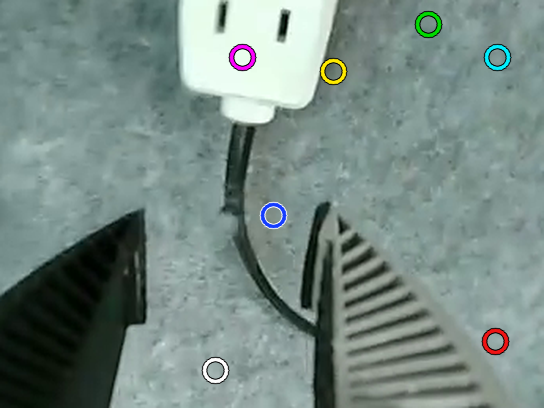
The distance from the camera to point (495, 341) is 22.3 centimetres.
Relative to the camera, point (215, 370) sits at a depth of 21.2 centimetres.
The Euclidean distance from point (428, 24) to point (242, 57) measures 4.6 centimetres.
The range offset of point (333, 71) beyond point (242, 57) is 2.2 centimetres.
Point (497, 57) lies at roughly 17.0 centimetres from the camera.
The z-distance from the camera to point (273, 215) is 18.4 centimetres.
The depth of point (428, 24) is 16.1 centimetres.
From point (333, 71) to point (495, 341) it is 10.4 centimetres.
